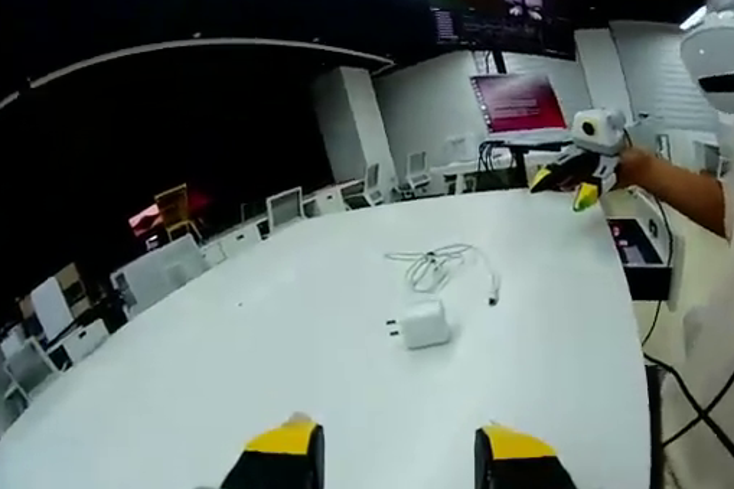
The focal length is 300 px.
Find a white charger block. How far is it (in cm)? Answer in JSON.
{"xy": [423, 323], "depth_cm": 27.0}
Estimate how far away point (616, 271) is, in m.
0.289
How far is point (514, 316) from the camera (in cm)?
28.4
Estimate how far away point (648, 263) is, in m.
0.462
